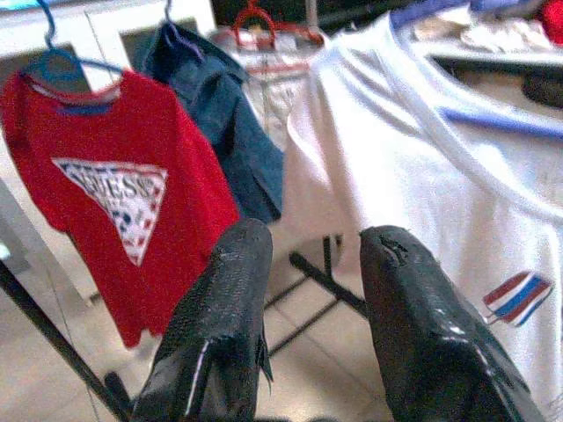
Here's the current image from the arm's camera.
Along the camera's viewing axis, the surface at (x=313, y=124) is 0.342 m out.
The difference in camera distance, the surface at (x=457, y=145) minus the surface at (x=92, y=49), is -0.666 m.
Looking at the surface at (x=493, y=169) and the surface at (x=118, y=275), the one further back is the surface at (x=118, y=275).
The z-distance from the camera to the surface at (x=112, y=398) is 0.784 m.
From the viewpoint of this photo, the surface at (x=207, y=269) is 0.076 m away.
